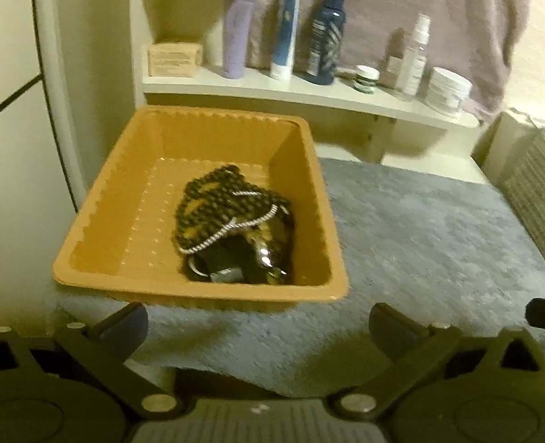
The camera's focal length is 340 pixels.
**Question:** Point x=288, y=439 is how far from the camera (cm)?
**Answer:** 4.8 cm

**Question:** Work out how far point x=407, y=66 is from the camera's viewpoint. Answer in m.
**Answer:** 0.402 m

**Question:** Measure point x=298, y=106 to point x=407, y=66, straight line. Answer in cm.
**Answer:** 17.4 cm

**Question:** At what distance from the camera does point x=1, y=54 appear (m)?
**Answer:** 0.274 m

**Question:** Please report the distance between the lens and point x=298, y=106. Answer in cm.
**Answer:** 48.4 cm

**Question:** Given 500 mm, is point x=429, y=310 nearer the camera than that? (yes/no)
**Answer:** yes

